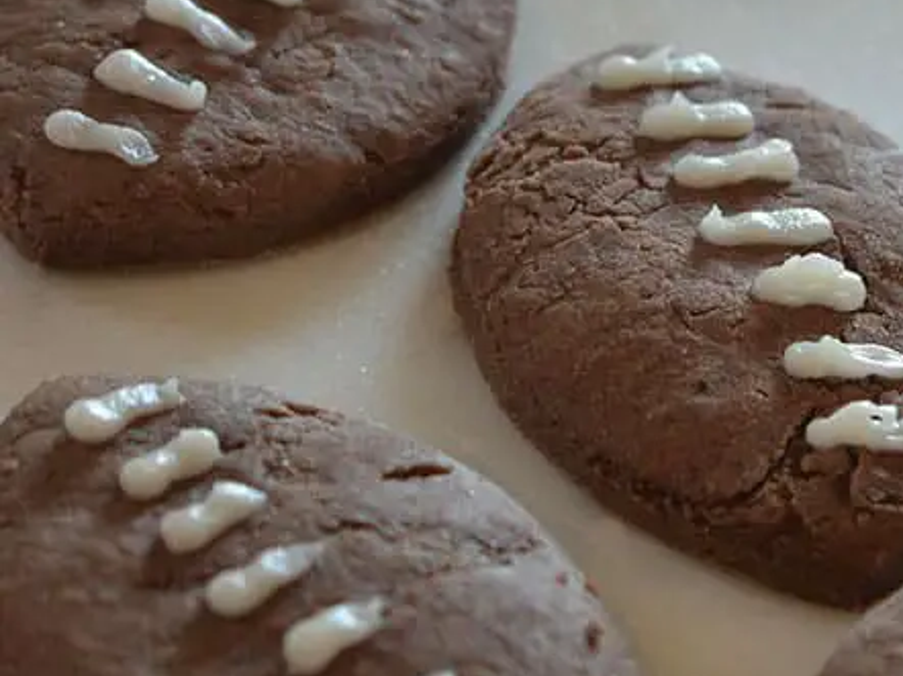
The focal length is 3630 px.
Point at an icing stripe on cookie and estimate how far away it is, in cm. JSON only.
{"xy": [765, 229], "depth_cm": 33.2}
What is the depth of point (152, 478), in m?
0.31
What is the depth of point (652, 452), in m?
0.32
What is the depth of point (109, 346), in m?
0.33
